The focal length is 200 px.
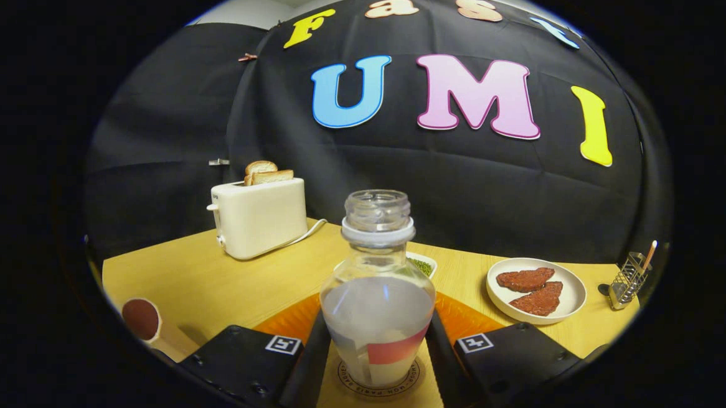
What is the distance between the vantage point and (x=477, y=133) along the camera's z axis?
0.438 m

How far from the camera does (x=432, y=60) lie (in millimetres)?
436

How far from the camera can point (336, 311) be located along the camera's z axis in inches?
3.40

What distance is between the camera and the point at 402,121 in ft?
1.706

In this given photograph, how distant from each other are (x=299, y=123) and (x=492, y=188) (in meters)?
0.682

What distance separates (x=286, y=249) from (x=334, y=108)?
0.516 metres

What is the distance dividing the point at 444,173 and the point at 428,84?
0.306 metres

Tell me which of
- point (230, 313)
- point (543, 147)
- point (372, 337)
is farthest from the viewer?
point (543, 147)

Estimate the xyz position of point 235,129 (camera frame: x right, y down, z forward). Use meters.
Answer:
(-0.669, -0.438, 0.836)

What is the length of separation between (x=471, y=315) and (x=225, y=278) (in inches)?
15.03

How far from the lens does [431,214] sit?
531 millimetres

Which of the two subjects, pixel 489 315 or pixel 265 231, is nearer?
pixel 489 315

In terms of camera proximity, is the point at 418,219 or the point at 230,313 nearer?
the point at 230,313

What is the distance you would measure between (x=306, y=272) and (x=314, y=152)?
478mm

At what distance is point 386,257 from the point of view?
88mm

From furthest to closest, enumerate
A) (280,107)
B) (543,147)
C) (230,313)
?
1. (280,107)
2. (543,147)
3. (230,313)

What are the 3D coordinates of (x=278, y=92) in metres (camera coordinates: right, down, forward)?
(-0.377, -0.550, 0.706)

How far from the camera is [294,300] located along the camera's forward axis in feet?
0.822

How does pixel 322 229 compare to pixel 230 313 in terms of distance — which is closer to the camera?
pixel 230 313

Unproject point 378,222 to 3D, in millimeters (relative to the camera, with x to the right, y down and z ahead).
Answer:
(6, 9, 84)

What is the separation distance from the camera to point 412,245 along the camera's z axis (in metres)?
0.460

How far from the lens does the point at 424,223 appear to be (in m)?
0.544

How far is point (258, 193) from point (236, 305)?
0.762 ft
